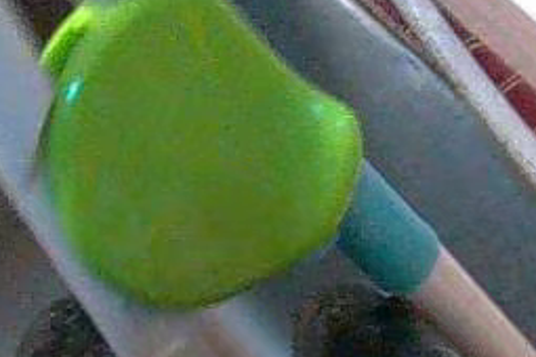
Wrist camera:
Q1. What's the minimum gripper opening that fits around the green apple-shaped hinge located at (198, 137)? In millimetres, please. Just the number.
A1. 27

